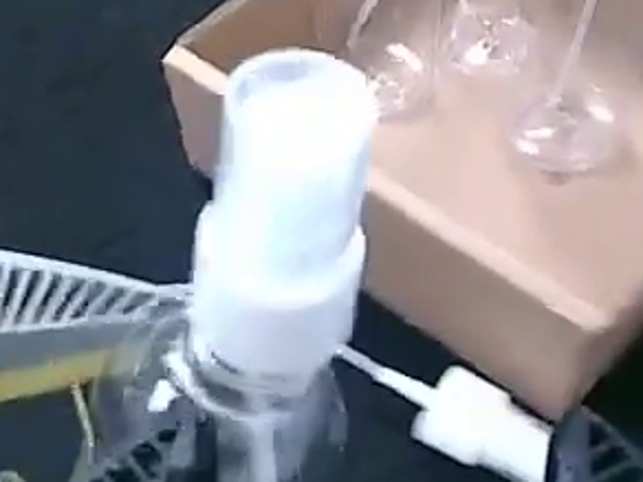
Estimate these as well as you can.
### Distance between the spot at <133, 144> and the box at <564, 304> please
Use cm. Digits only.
16.1

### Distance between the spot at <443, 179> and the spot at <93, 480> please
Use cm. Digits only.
23.2

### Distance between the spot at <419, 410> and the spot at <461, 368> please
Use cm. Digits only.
1.7

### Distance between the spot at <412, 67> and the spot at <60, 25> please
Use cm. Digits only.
13.2

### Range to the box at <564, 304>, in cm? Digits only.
24.2

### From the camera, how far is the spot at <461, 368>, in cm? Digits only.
27.9

